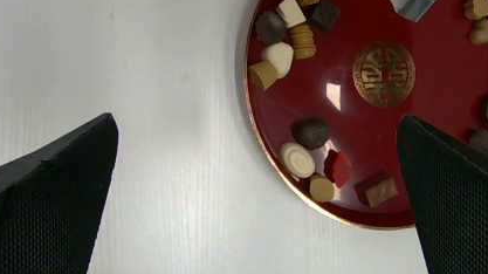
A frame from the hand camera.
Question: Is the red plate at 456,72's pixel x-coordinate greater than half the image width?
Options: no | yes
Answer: yes

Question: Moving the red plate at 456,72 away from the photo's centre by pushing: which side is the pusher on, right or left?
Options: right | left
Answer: left

